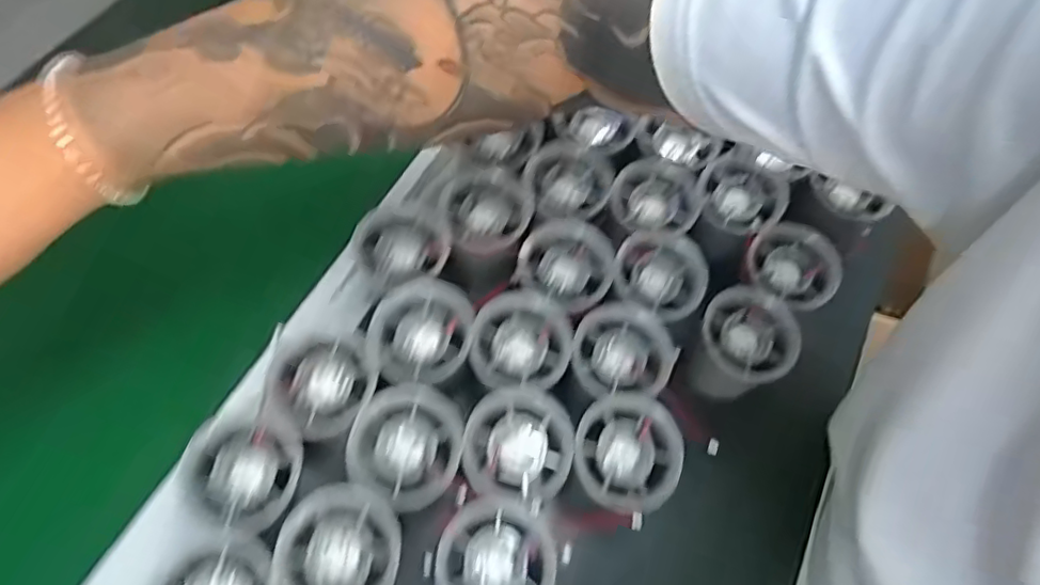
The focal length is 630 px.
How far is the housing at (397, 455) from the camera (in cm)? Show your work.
Opposite edges: (404, 383), (404, 513)
Real span ≈ 6.7 cm
Span in the image = 513 - 383 = 130 px
Depth = focal length × real span / span in the image = 630 × 6.7 / 130 = 32.5 cm
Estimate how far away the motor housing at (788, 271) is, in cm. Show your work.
Opposite edges: (752, 239), (837, 290)
Real span ≈ 6.2 cm
Span in the image = √((837 - 752)² + (290 - 239)²) = 99 px
Depth = focal length × real span / span in the image = 630 × 6.2 / 99 = 39.5 cm
